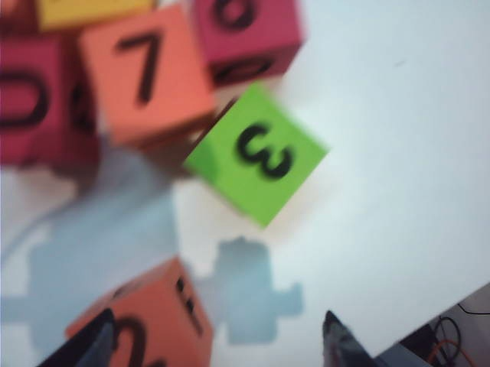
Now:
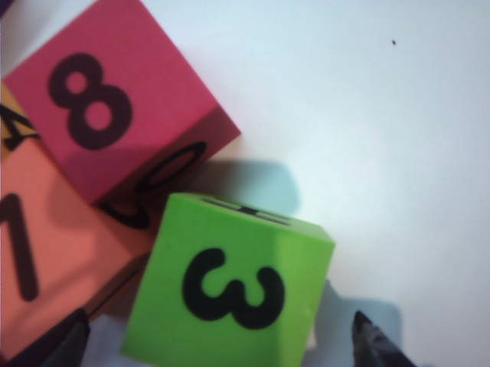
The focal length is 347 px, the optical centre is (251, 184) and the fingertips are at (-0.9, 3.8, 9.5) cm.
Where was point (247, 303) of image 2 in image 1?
[267, 166]
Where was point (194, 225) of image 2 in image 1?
[258, 105]
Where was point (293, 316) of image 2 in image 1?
[288, 182]
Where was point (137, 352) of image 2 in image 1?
[194, 167]
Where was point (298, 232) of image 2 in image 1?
[310, 138]
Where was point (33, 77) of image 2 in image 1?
out of view
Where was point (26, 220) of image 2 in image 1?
[162, 50]
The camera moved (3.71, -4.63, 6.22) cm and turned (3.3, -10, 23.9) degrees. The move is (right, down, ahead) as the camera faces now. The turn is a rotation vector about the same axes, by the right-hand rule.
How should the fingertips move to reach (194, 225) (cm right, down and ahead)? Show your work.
In image 1: (258, 105)
Lens distortion: small
Without the rotation = (258, 105) rotated by (-3.3, 10, -23.9) degrees = (288, 116)
Disparity in y = 116 - 225 = -109 px
Pixels from centre = 116 - 184 = -68 px
Depth = (focal length * move down - pixels from centre * move ahead) / disparity = (347 * (-4.63) - (-68) * 6.22) / (-109) = (-1606.61 - (-422.96)) / (-109) = -1183.65 / (-109) = 10.9 cm
Right of the camera = (x - centre x) * depth / focal length = (194 - 251) * 10.9 / 347 = -1.8 cm
Down from the camera = (y - centre y) * depth / focal length = (225 - 184) * 10.9 / 347 = 1.3 cm
Offset = (right, down, depth) - fingertips = (-1.8, 1.3, 10.9) - (-0.9, 3.8, 9.5) = (-0.9, -2.5, 1.4) cm
Between the fingers? no
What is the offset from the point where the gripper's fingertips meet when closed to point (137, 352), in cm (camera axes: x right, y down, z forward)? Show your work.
In image 1: (194, 167)
Lens distortion: small
Without the rotation = (194, 167) rotated by (-3.3, 10, -23.9) degrees = (255, 198)
Disparity in y = 198 - 352 = -154 px
Pixels from centre = 198 - 184 = 14 px
Depth = (focal length * move down - pixels from centre * move ahead) / disparity = (347 * (-4.63) - 14 * 6.22) / (-154) = (-1606.61 - 87.08) / (-154) = -1693.69 / (-154) = 11.0 cm
Right of the camera = (x - centre x) * depth / focal length = (137 - 251) * 11.0 / 347 = -3.6 cm
Down from the camera = (y - centre y) * depth / focal length = (352 - 184) * 11.0 / 347 = 5.3 cm
Offset = (right, down, depth) - fingertips = (-3.6, 5.3, 11.0) - (-0.9, 3.8, 9.5) = (-2.7, 1.5, 1.5) cm
Between the fingers? no
